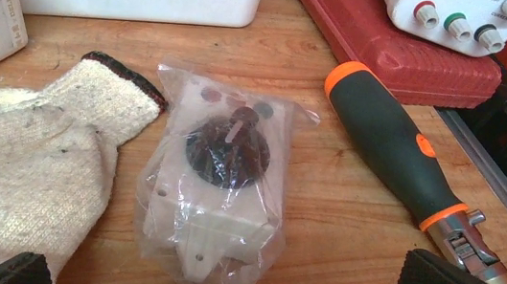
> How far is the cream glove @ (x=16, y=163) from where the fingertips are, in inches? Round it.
5 in.
